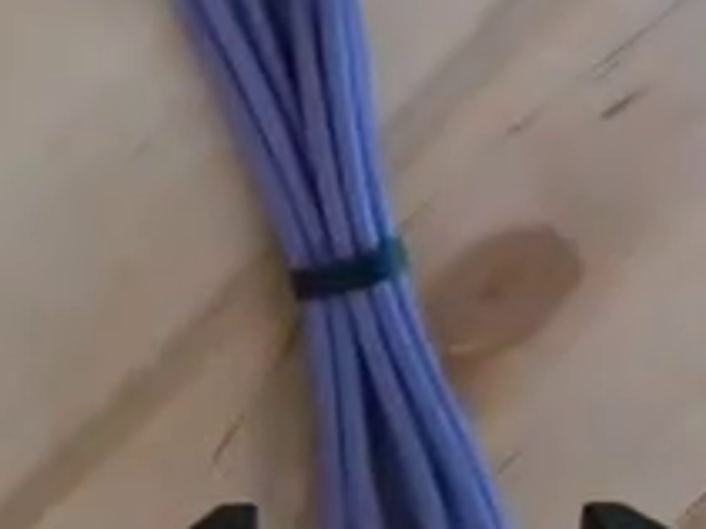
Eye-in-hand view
1. In this picture, how far from the camera is the surface at 369,289 (millimeters)?
The depth is 154mm.
2. Please determine how far apart the surface at 369,289 and the surface at 694,460 are. Measure in millimeters.
About 61mm.
3. What's the as-the-crow-flies distance from the surface at 446,276 to the surface at 182,225 (millimeters)?
Estimated: 40mm.
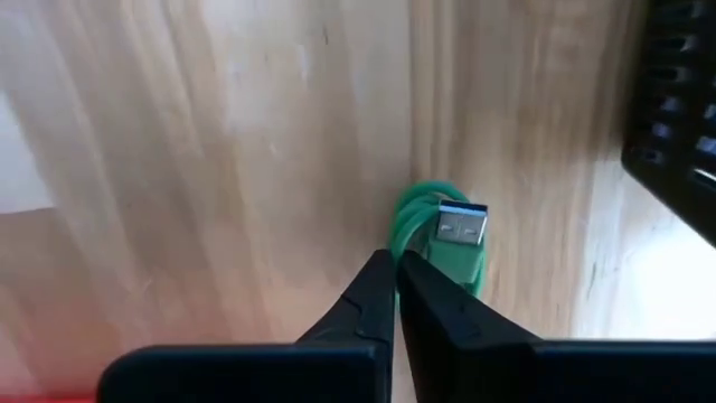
4. In this picture, how far from the camera is the surface at 508,106 (millimeters)?
The depth is 115mm.
5. Please determine how far apart the surface at 508,106 and the surface at 624,49 are. Measure in millimeters.
About 39mm.
6. What's the as-the-crow-flies distance from the surface at 584,250 to the surface at 272,75 (millimeters)?
Estimated: 129mm.
